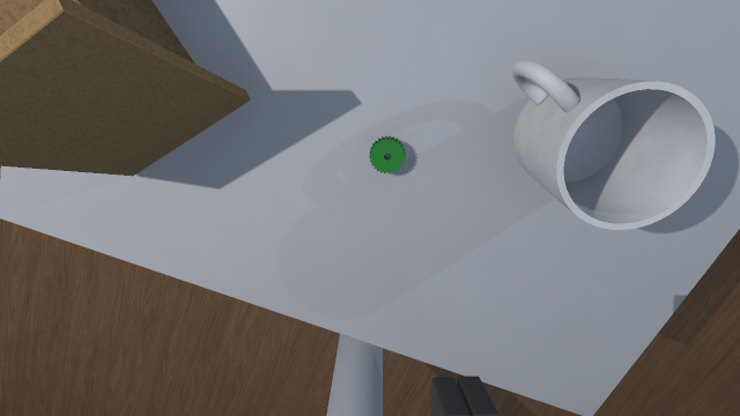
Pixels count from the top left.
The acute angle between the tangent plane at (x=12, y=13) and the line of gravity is 90°.
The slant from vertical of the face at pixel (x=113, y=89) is 22°.
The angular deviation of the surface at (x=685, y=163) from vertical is 0°.
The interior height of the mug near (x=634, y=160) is 7.7cm.
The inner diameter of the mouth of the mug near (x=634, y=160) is 7.4cm.
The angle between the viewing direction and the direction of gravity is 20°.
